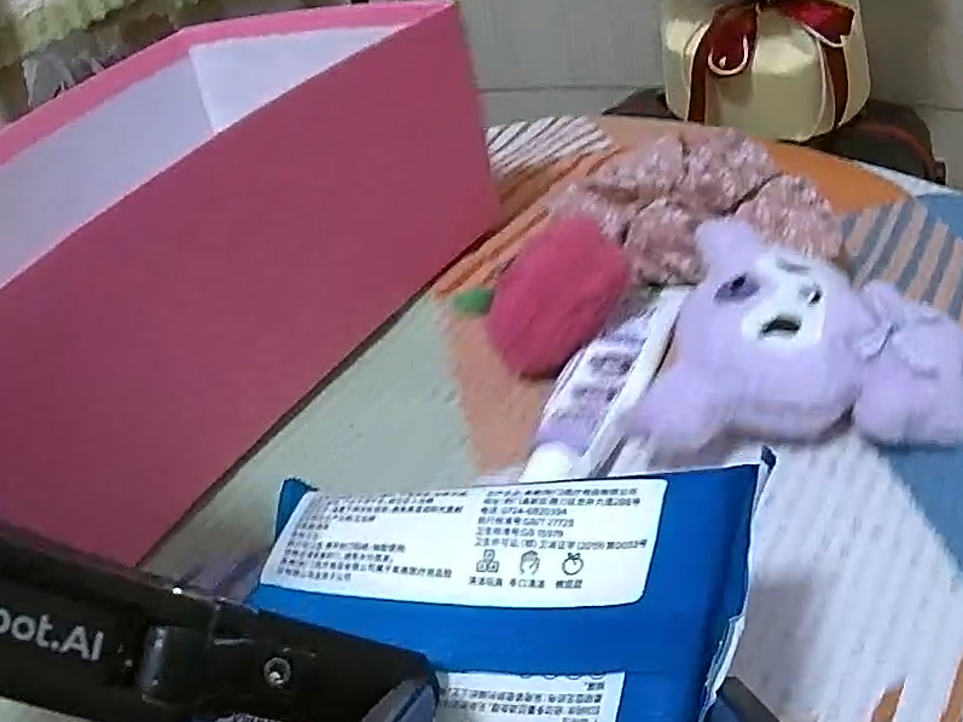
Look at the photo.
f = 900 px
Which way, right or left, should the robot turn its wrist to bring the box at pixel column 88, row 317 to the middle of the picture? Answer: left
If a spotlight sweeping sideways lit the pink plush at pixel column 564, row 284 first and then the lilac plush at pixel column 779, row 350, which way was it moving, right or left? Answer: right
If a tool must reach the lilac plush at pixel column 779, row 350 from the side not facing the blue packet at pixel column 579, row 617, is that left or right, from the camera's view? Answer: right
